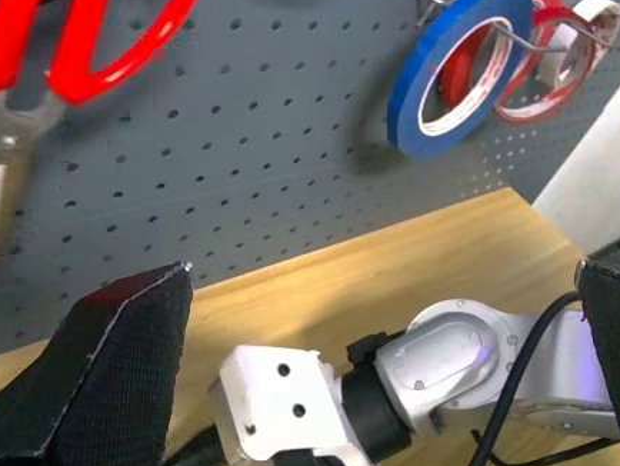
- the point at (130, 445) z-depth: 75 mm
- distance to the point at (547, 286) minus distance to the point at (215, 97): 242 mm
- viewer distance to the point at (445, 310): 289 mm
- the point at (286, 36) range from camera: 308 mm
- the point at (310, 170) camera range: 419 mm
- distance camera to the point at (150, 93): 284 mm
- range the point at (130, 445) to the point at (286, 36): 270 mm
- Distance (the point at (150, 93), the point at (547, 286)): 434 mm
